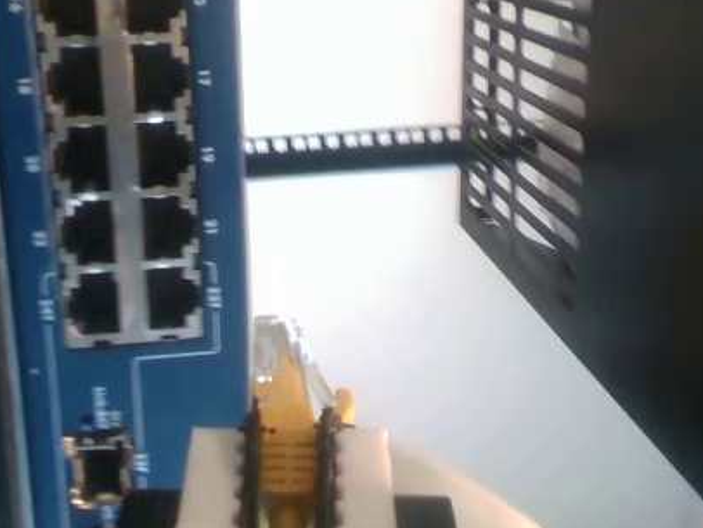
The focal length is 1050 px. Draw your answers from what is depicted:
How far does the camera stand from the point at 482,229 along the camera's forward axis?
0.614 metres

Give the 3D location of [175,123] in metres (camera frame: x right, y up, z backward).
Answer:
(-0.032, 0.026, -0.192)

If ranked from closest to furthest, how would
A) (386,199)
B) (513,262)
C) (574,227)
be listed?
(574,227)
(513,262)
(386,199)

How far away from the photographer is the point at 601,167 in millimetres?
430

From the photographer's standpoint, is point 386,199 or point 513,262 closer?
point 513,262

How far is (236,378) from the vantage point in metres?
0.211

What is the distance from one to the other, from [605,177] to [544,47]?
89 millimetres

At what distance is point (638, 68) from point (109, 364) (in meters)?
0.255

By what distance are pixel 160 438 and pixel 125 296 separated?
0.103ft

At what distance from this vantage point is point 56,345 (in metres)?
0.202

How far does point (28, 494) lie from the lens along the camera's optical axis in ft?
0.677

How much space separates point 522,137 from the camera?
52.8 cm

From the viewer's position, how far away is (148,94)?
0.189 meters

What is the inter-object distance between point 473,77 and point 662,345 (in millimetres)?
265

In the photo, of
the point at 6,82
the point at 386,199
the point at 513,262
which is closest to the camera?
the point at 6,82

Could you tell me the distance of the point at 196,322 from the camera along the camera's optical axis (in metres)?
0.206

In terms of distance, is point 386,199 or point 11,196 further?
point 386,199

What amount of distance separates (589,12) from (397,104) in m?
0.840

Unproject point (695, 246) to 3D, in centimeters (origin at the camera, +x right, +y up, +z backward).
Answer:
(11.4, 0.6, -35.8)

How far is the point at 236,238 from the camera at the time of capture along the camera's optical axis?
201mm

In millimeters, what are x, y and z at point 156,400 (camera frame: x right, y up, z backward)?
(-39, -27, -210)

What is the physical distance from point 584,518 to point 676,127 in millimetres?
3659

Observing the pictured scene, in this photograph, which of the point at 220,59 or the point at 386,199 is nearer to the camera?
the point at 220,59
